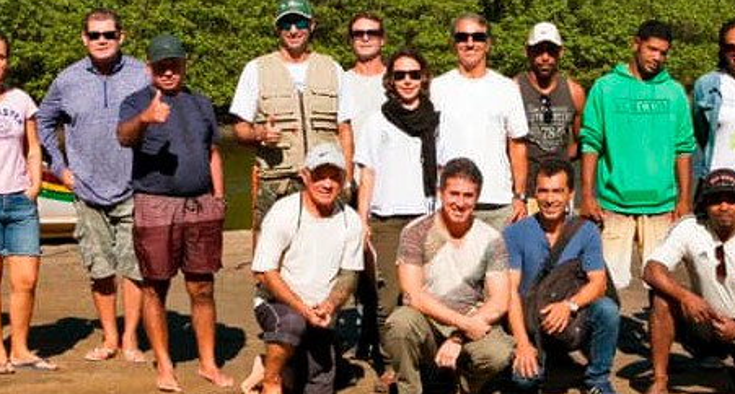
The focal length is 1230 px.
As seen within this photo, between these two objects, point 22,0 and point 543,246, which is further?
point 22,0

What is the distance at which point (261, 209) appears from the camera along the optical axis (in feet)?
22.1

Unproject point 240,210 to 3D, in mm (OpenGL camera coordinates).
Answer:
(-2046, -224, -20095)

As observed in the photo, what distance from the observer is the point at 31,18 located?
30.7 meters

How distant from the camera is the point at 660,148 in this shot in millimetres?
6255

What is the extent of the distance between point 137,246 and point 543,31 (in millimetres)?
2304

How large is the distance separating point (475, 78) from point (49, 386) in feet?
8.75

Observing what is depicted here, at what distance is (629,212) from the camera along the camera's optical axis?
249 inches

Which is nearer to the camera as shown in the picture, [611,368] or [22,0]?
[611,368]

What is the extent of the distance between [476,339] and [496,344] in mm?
91

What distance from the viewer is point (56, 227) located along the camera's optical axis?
14.2m

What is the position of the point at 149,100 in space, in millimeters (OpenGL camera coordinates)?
(-1043, 466, -5988)

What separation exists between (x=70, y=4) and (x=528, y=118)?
86.7 feet

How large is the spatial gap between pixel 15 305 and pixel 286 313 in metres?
1.73

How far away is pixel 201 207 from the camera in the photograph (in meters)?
6.17

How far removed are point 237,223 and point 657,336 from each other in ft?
43.0

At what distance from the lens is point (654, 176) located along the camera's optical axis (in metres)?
6.26

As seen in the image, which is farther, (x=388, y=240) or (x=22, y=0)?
(x=22, y=0)

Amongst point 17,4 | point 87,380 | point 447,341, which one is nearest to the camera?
point 447,341

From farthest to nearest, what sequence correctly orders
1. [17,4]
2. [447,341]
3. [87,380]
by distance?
[17,4], [87,380], [447,341]

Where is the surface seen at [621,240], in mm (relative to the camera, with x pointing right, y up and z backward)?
(1330, -227, -6337)

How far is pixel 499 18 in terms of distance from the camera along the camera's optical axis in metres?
36.8

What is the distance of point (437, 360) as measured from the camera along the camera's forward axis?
5486 millimetres
